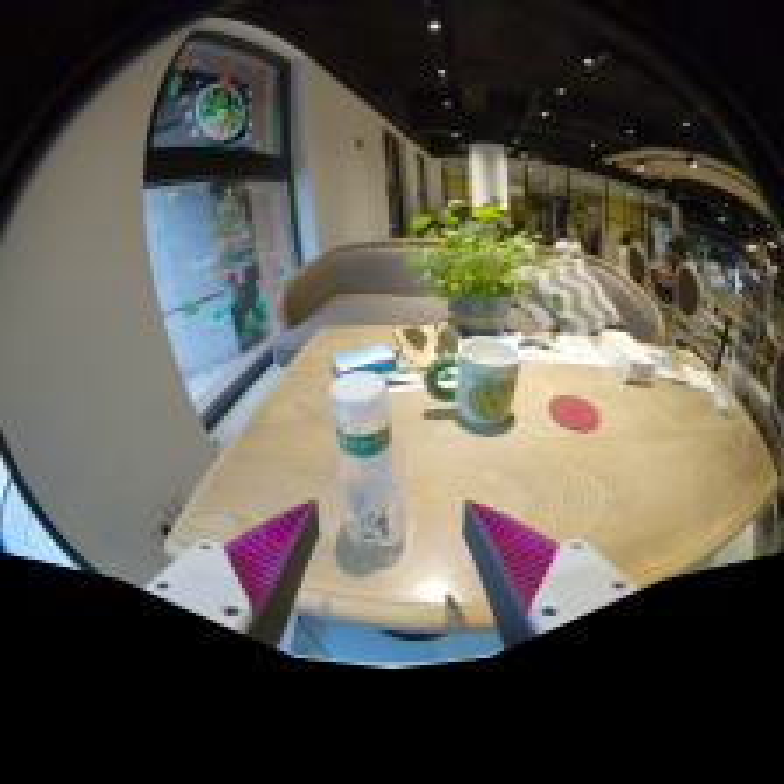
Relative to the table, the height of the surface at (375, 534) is 2.5 cm.
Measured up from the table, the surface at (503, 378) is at 7.7 cm.
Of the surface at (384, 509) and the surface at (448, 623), the surface at (384, 509) is higher.
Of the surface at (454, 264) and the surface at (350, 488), the surface at (454, 264) is higher.
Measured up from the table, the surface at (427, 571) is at 0.0 cm.
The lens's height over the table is 26.5 cm.
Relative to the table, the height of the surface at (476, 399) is 4.3 cm.
